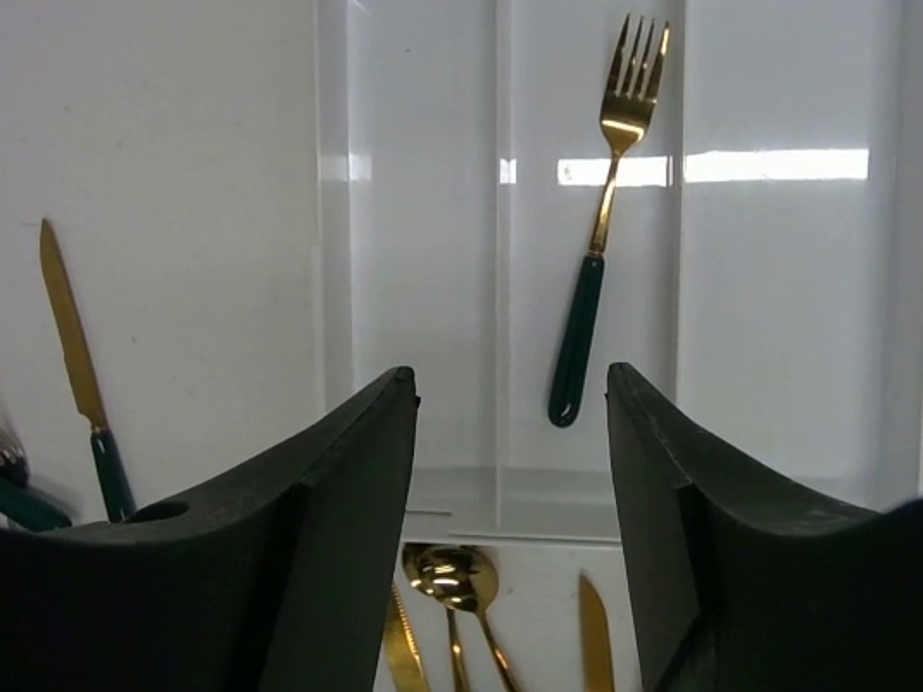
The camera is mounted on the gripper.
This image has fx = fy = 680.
Q1. how far left or right do the fingers have to go to be in line with the gold spoon at (x=456, y=572)
(Unit: metres) Round it.
A1. 0.03 to the left

Q2. how far left or right do the fingers have to go to be in line with the gold fork at (x=628, y=104)
(Unit: metres) Round it.
A2. 0.05 to the right

Q3. how far left or right do the fingers have to go to be in line with the gold knife at (x=594, y=622)
(Unit: metres) Round it.
A3. 0.04 to the right

Q4. how far left or right do the fingers have to go to be in line with the copper knife at (x=76, y=356)
(Unit: metres) Round it.
A4. 0.24 to the left

Q5. How far from the camera would you say the gold knife at (x=594, y=622) is, in metres? Round it. Leave out the unit.
A5. 0.35

Q6. Tell me the distance from the viewpoint to the copper knife at (x=76, y=356). (Unit: metres) Round it. Leave out the unit.
A6. 0.36

Q7. How far away along the pointing direction is the gold fork at (x=628, y=104) from the gripper fingertips, in metres? Round it. Leave out the unit.
A7. 0.19

